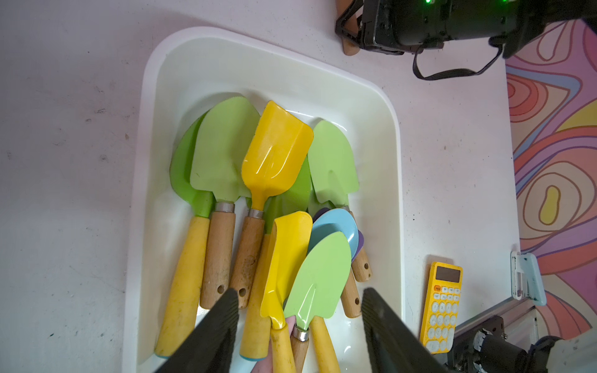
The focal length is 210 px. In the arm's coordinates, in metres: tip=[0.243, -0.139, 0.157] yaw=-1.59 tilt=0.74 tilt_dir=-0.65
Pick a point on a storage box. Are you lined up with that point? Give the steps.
Storage box: at (395, 162)
Going straight down, the gripper lands at: (240, 252)
Error right in the picture ≈ 0.163 m
Error up in the picture ≈ 0.088 m
Picture right, in the arm's axes = (cos(yaw), sin(yaw)) = (cos(-1.59), sin(-1.59)) = (-0.019, -1.000)
Picture up, in the arm's axes = (-sin(yaw), cos(yaw)) = (1.000, -0.019)
Move = error right × picture right + error up × picture up = 0.163 × (-0.019, -1.000) + 0.088 × (1.000, -0.019) = (0.085, -0.165) m
Goal = tip + move = (0.243, -0.139) + (0.085, -0.165) = (0.328, -0.304) m
Distance to move = √(0.085² + (-0.165)²) = 0.186 m
Lined up (within 0.02 m)? 0.186 ≥ 0.02, so no
